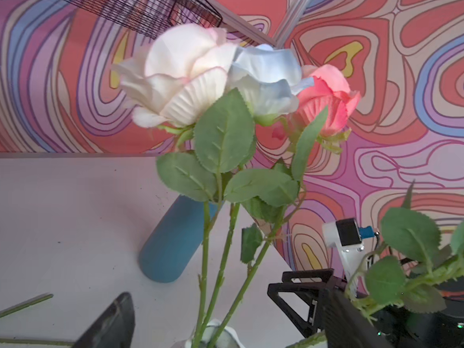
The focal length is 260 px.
what's the in-plane offset to the pink rose at column 328, row 94 from the tool tip's line
[1] right 0.083 metres, then down 0.033 metres [2] right 0.083 metres, then up 0.033 metres [3] left 0.083 metres, then down 0.033 metres [4] left 0.083 metres, then up 0.033 metres
=> [2] right 0.083 metres, then up 0.033 metres
Can you tell how far the pink rose at column 328, row 94 is from the camera?
[1] 0.222 metres [2] 0.136 metres
=> [1] 0.222 metres
